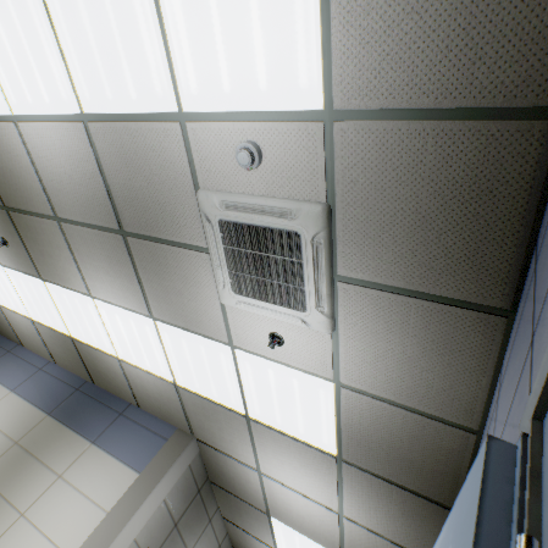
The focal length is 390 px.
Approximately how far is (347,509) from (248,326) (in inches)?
90.9

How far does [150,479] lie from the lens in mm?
4657

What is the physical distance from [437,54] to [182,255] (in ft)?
7.43

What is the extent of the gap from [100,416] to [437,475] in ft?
14.6

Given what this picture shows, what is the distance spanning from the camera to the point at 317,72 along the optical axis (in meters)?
1.90

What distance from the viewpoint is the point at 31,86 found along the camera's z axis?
3.01 metres

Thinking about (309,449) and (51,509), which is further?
(51,509)

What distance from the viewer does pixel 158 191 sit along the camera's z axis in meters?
2.93

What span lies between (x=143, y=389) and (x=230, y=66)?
4299 millimetres

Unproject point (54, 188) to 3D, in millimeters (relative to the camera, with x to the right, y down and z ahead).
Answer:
(-2115, -823, 3636)

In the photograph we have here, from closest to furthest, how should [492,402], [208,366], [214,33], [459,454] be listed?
[214,33]
[492,402]
[459,454]
[208,366]

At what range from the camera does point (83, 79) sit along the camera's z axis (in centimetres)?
269

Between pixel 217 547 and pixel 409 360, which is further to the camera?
pixel 217 547

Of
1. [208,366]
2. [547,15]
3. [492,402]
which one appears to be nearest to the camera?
[547,15]

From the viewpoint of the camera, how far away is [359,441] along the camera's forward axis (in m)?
3.35

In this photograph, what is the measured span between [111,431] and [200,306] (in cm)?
303

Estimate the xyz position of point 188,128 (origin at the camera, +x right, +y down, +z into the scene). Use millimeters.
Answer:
(-556, -940, 2471)

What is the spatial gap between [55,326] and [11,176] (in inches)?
96.6

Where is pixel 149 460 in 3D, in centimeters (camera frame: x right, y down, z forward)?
(-157, 232, 488)

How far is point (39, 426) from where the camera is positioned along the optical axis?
5470 millimetres

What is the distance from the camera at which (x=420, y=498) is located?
3.35 metres

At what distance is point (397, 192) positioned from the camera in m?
2.04

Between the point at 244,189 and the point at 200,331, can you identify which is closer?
the point at 244,189
